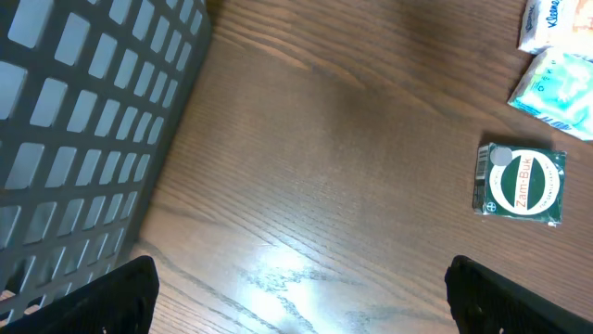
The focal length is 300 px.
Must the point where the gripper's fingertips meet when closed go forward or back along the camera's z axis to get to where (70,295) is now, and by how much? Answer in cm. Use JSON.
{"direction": "back", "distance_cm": 2.9}

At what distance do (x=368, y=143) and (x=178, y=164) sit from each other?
201mm

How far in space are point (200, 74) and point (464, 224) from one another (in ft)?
1.012

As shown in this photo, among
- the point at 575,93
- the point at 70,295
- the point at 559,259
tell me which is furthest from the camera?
the point at 559,259

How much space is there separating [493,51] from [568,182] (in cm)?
14.0

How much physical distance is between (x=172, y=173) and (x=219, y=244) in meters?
0.091

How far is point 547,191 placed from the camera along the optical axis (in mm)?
252

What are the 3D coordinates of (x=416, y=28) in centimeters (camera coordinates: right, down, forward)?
(11.8, -13.9, 29.8)

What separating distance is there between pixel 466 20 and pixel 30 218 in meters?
0.382

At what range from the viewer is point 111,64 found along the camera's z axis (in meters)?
0.188

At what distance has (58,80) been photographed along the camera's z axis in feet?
0.516

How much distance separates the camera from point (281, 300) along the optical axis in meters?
0.302

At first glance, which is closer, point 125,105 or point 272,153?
point 125,105

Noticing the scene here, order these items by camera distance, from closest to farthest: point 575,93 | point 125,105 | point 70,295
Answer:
point 70,295 → point 125,105 → point 575,93

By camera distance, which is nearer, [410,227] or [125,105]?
[125,105]

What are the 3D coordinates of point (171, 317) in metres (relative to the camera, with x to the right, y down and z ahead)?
(-0.134, 0.159, 0.316)

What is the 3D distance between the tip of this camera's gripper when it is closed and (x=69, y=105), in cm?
16.4

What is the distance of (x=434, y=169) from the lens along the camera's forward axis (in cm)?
28.9

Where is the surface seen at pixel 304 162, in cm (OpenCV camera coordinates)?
(0.6, -0.5, 30.6)

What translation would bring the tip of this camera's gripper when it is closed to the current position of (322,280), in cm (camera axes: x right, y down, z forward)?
(2.5, 7.8, 20.2)

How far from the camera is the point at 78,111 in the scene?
0.176m

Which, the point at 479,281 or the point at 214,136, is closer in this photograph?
the point at 479,281

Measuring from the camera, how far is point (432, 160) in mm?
290

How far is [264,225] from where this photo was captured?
308 millimetres

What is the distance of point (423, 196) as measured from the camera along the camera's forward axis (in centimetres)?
28.9

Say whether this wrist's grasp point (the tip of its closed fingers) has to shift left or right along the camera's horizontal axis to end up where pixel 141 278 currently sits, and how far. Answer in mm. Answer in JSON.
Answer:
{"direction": "left", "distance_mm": 44}

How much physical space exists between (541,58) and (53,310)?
0.350 meters
